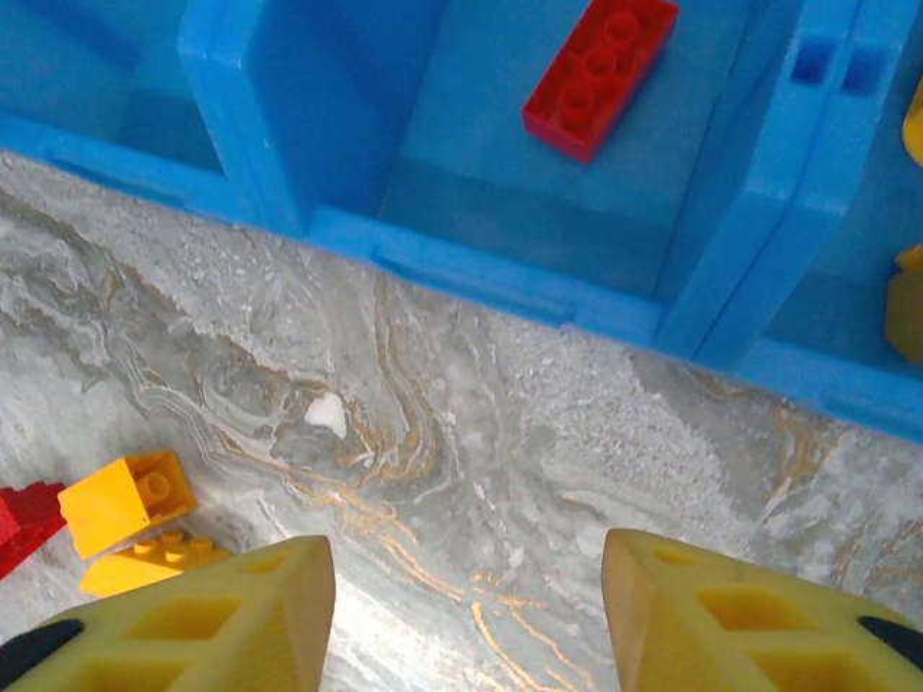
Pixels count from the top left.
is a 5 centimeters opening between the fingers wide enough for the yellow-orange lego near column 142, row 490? Yes.
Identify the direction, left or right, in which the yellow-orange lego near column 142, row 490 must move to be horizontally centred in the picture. Right.
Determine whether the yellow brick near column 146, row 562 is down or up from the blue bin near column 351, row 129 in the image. Down.
